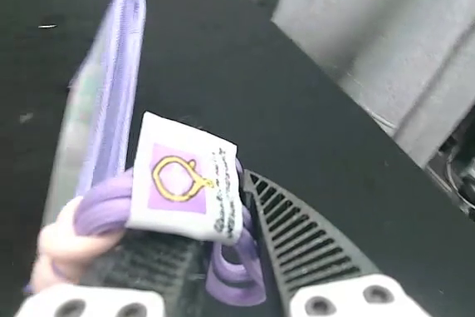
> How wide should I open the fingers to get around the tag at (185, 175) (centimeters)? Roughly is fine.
3
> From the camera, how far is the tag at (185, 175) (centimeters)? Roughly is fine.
10
